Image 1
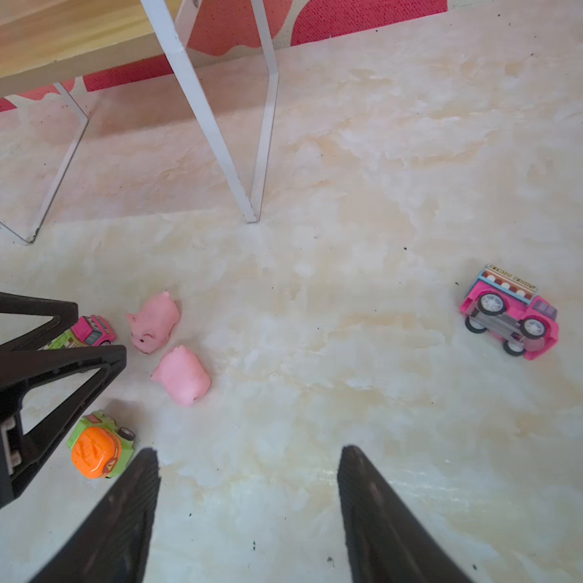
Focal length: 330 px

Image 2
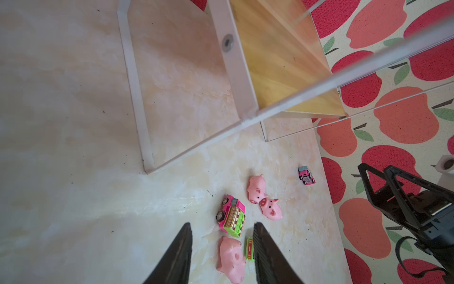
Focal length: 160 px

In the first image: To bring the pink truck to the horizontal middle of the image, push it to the left.
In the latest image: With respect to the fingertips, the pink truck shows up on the right side of the frame.
